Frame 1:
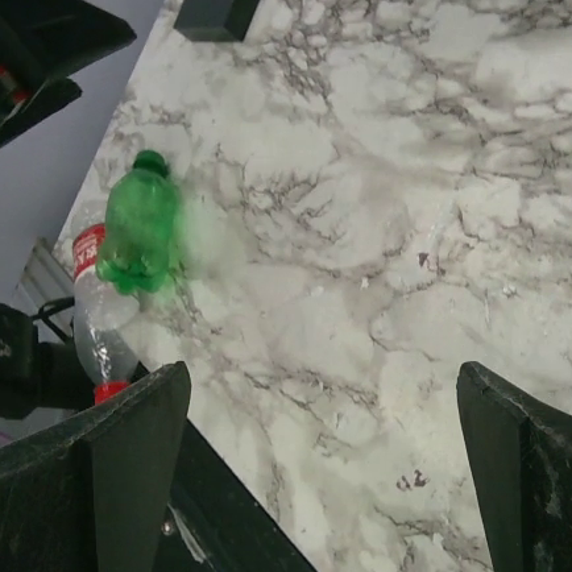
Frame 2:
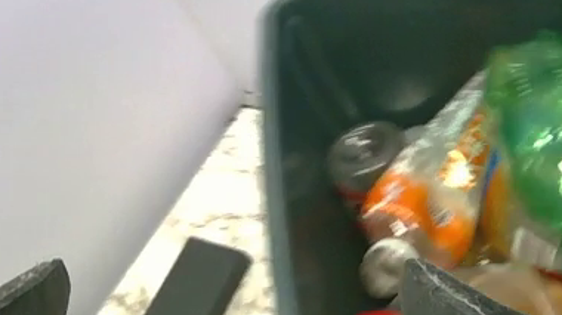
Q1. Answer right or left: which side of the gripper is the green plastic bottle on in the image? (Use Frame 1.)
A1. left

